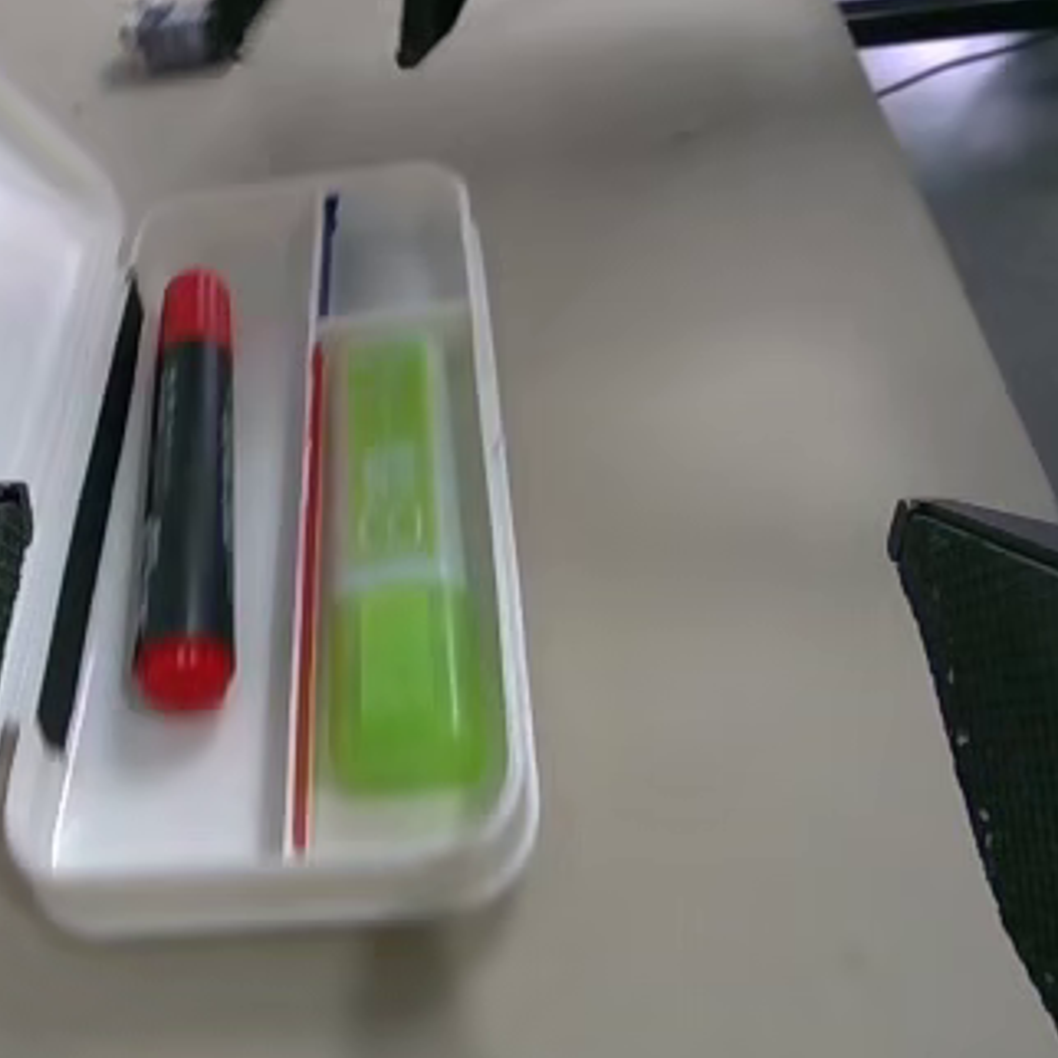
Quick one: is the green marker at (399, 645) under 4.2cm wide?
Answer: Yep
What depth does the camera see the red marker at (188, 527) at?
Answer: 25.3cm
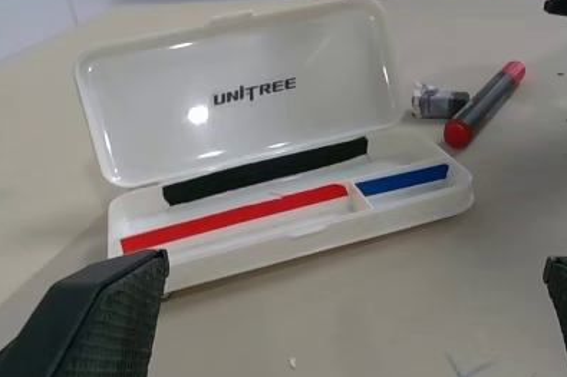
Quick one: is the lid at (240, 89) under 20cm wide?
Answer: Yep
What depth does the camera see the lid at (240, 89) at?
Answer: 32.3cm
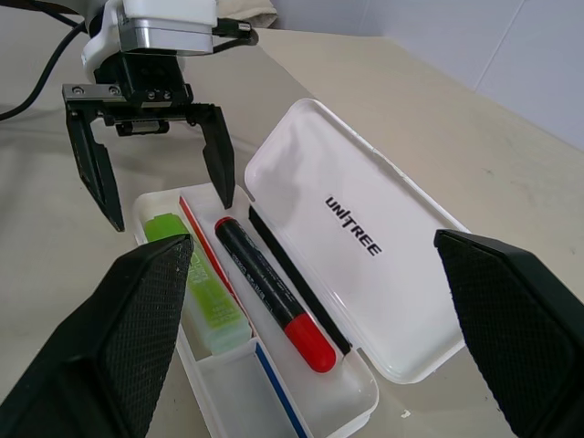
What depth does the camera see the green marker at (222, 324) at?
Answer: 20.0cm
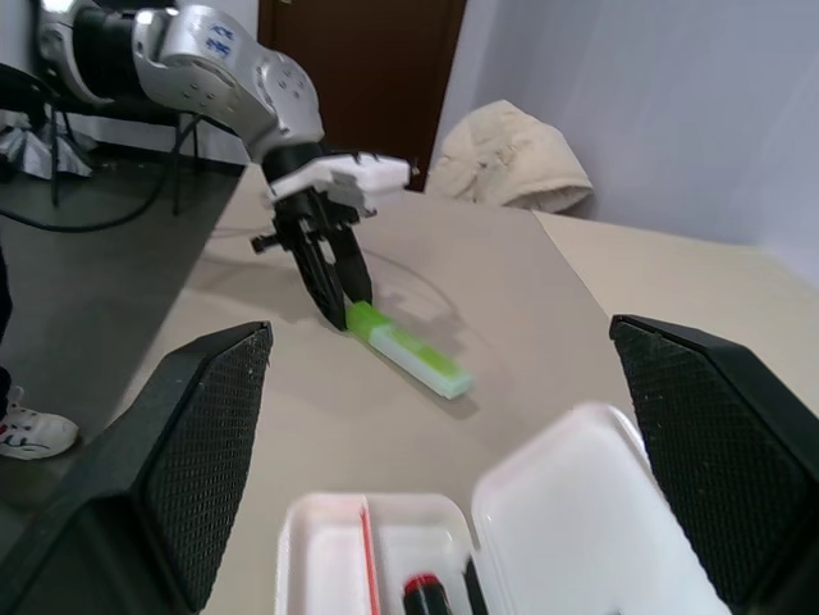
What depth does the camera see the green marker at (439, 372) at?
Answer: 34.1cm
